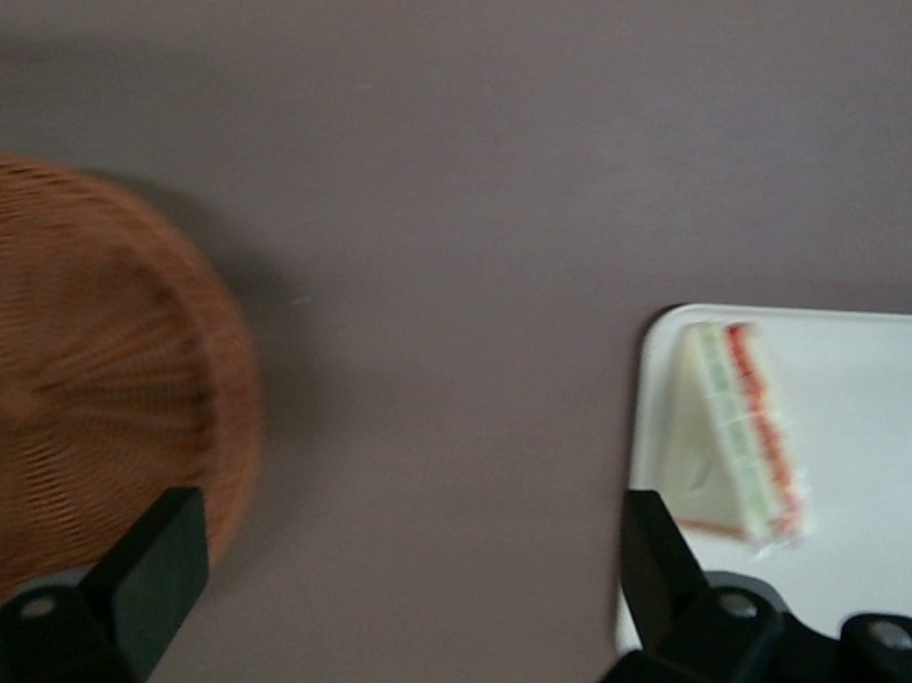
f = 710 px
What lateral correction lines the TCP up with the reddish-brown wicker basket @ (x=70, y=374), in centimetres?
Left by 22.9 centimetres.

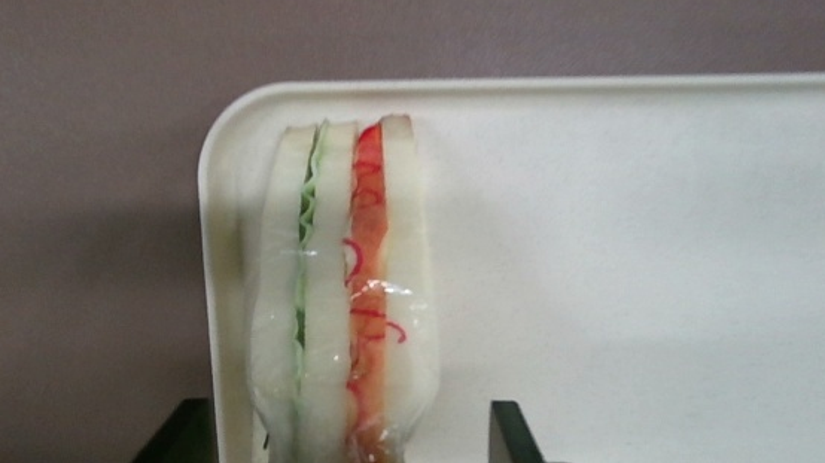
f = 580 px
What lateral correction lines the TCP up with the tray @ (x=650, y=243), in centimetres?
Right by 10.9 centimetres.

